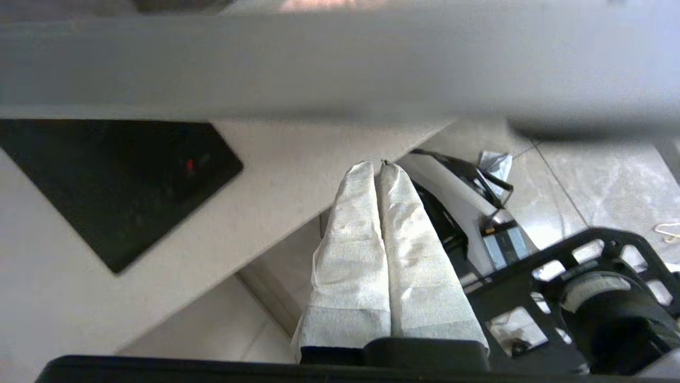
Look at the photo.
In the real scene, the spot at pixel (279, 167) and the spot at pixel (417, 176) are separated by 649 mm, point to point.
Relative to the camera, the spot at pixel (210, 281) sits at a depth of 481 mm.
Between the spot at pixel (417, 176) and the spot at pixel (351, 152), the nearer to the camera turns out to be the spot at pixel (351, 152).
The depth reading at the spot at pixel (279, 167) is 401 mm.
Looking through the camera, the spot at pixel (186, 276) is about 488 mm away.
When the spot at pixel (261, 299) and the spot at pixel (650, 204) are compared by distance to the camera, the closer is the spot at pixel (650, 204).
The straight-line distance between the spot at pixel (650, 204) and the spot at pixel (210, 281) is 1257 mm.
